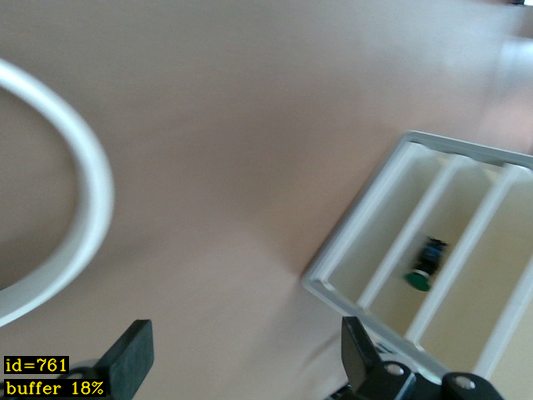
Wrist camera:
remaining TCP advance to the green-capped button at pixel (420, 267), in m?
About 0.309 metres

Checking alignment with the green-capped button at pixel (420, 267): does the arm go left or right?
Right

